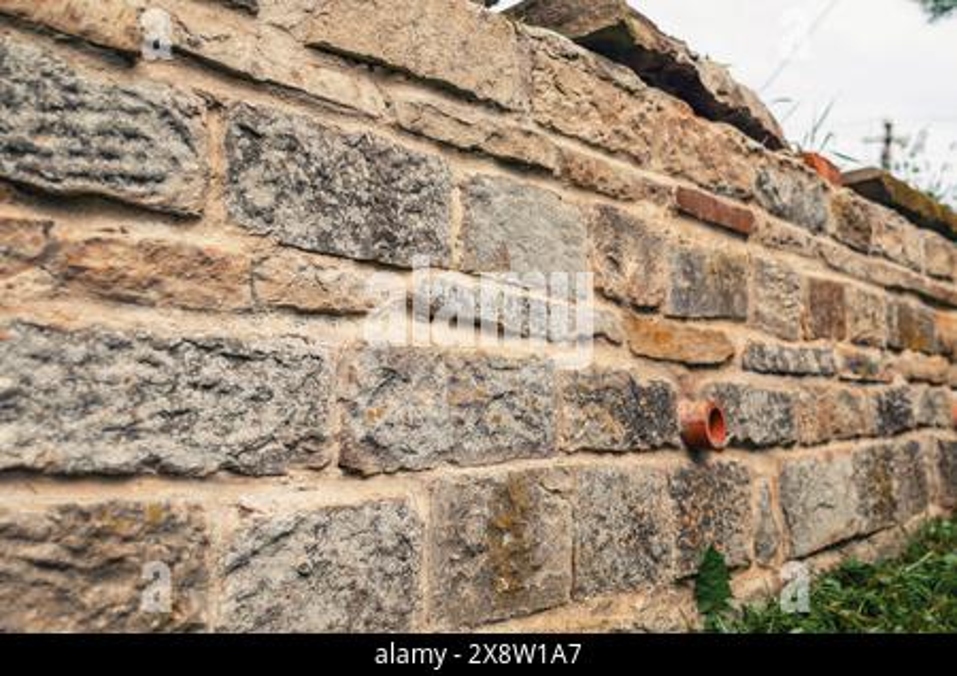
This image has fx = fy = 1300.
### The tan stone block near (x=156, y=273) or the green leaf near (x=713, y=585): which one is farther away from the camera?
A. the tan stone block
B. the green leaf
B. the green leaf

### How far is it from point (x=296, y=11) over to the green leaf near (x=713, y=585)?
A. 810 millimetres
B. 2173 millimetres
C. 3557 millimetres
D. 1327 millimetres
D. 1327 millimetres

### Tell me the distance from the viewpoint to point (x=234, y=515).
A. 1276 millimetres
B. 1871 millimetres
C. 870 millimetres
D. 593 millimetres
B. 1871 millimetres

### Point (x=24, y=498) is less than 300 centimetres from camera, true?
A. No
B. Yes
B. Yes

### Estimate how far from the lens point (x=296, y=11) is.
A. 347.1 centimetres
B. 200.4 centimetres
B. 200.4 centimetres

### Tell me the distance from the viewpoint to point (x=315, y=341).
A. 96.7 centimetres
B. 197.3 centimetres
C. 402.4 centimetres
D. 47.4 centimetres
B. 197.3 centimetres

